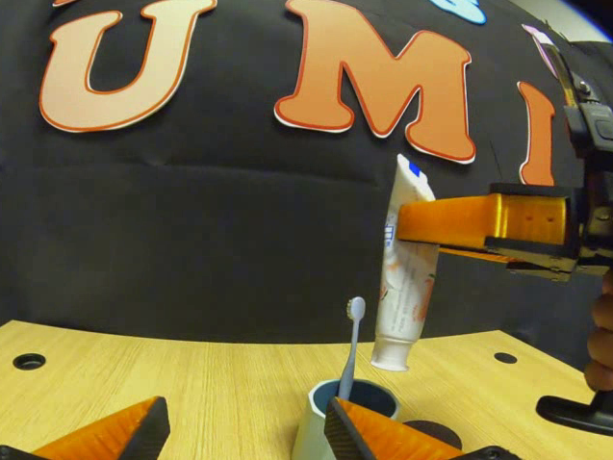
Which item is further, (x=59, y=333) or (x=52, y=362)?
(x=59, y=333)

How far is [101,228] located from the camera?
41.5cm

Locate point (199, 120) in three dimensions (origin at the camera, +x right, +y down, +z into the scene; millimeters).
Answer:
(-160, -203, 438)

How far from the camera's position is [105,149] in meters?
0.40

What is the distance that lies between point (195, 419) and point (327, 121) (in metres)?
0.52

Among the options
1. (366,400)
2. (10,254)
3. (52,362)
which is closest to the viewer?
(366,400)

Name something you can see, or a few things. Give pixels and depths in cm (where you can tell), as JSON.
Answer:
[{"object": "dark round coaster", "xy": [436, 433]}, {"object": "pale blue cup", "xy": [317, 445], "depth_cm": 19.1}, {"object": "wooden desktop", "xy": [210, 398], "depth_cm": 30.8}, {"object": "white toothpaste tube", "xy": [405, 293]}, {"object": "white toothbrush", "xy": [358, 309]}]

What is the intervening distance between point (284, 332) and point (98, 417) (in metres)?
0.35

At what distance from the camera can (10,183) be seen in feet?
1.15

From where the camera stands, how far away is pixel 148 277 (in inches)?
17.56

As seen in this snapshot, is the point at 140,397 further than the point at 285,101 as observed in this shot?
No

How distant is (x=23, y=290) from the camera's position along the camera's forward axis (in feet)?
1.23

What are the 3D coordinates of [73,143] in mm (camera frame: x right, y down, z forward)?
(-375, -183, 385)

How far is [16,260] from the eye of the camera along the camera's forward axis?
1.209ft

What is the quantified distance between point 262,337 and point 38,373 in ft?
1.25

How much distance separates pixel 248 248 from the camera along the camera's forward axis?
19.01 inches

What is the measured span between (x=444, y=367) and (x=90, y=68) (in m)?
0.87

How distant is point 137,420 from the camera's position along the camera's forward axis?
9.1cm
